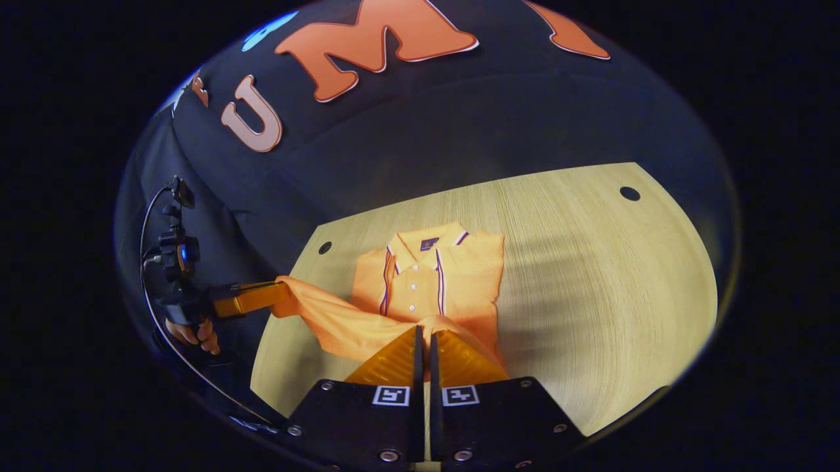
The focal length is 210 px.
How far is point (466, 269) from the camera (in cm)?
33.7
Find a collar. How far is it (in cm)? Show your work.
Pixel: (450, 233)
Edge pixels: (392, 254), (462, 241)
Apparent span = √((462 − 392)² + (254 − 241)²) = 71 px
Physical span ≈ 14.7 cm
Depth = focal length × physical span ÷ apparent span = 210 × 14.7 ÷ 71 = 43.5 cm
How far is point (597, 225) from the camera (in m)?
0.280
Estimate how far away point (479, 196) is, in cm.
47.7
